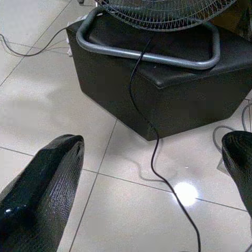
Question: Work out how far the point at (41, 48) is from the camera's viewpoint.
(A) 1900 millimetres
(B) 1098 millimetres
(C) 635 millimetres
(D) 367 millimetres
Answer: B

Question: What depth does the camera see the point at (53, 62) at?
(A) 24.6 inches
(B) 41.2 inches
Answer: B

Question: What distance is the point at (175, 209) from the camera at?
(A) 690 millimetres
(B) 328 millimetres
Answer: A

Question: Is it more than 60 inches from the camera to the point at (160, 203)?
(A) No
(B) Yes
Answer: A

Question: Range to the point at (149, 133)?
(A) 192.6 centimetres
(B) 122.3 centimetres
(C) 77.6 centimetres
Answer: C

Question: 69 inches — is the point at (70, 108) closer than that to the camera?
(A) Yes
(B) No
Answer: A

